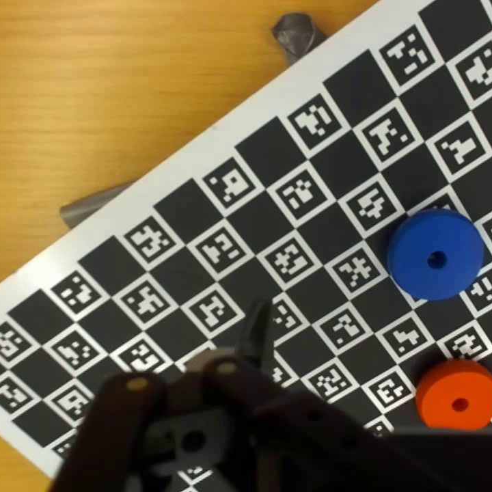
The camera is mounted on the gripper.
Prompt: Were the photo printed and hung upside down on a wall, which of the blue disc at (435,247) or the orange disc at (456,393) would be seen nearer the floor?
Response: the blue disc

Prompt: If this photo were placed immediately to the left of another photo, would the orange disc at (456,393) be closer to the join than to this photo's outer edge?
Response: yes

